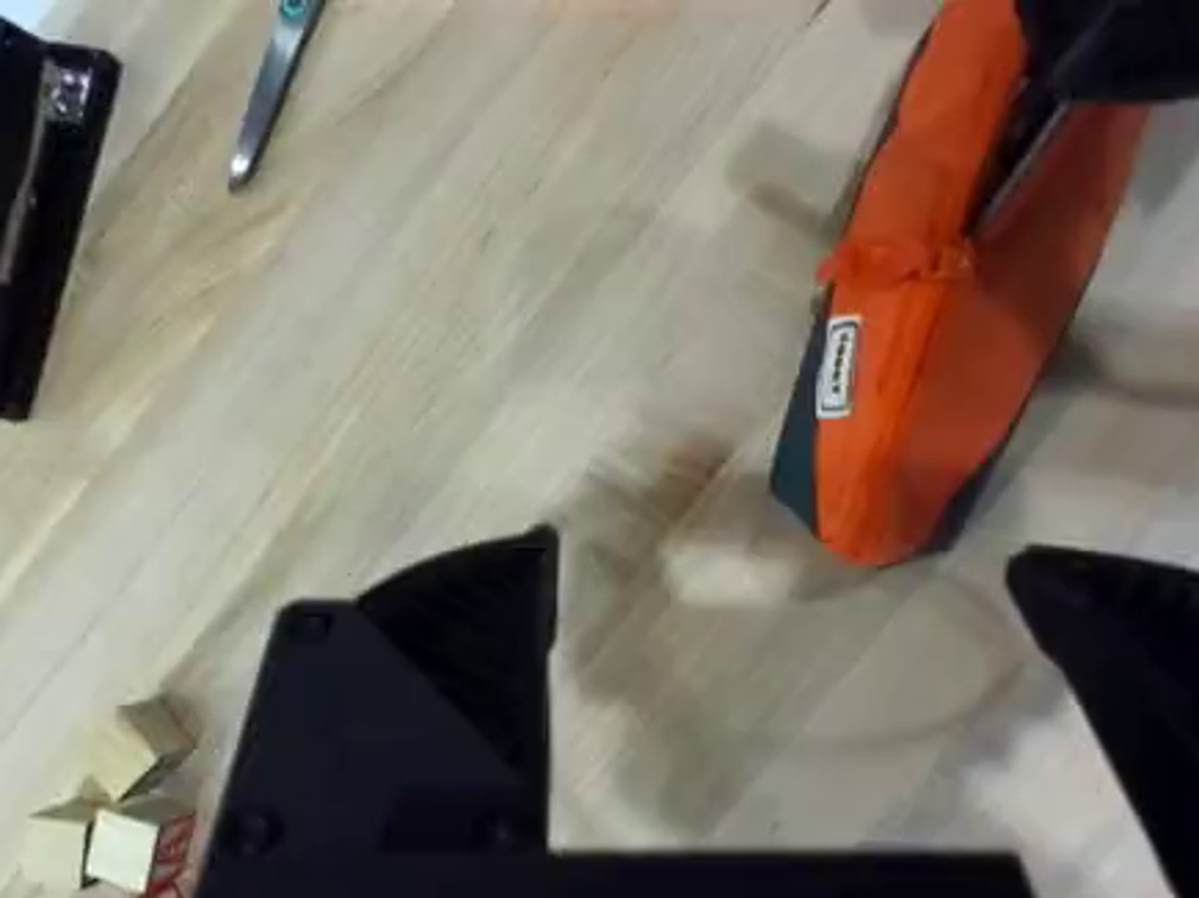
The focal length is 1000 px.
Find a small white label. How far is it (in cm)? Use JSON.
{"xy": [847, 326], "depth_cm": 35.4}
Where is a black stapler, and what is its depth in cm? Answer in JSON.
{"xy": [31, 106], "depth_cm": 46.2}
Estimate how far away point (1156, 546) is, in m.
0.385
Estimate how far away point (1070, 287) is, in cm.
35.6
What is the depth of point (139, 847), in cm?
45.7
